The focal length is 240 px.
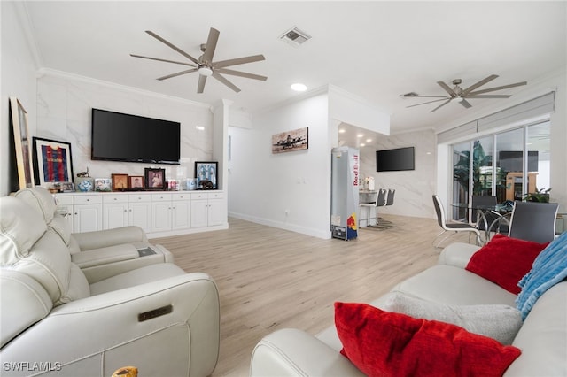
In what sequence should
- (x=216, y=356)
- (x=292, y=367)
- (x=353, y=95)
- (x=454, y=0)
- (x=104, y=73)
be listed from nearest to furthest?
(x=292, y=367)
(x=216, y=356)
(x=454, y=0)
(x=104, y=73)
(x=353, y=95)

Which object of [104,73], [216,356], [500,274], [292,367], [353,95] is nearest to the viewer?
[292,367]

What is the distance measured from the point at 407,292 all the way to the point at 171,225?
4.33 meters

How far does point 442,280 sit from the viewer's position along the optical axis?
1.51 m

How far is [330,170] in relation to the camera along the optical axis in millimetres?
4543

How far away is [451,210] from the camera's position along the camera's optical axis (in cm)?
719

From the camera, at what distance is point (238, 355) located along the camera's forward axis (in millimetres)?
1479

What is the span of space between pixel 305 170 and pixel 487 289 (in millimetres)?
3701

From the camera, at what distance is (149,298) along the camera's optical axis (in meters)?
1.01

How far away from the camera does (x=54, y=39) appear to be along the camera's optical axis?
2992mm

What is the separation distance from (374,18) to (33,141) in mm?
4775

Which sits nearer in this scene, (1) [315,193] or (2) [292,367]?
(2) [292,367]

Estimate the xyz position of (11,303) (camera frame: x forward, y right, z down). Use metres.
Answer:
(0.79, -0.90, 0.38)

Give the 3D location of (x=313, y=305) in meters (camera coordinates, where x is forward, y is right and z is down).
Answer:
(2.07, 0.26, 1.01)

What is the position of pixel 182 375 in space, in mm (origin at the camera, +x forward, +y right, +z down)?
(1099, -460, 857)

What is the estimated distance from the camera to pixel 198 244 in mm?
3998

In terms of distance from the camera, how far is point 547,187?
4.53 meters

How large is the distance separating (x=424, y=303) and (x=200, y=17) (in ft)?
10.3

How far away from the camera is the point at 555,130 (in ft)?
12.4

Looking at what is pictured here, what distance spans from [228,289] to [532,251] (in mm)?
2324

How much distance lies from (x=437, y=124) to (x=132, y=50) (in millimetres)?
7630

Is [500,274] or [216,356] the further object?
[500,274]

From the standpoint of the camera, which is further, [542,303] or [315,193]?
[315,193]
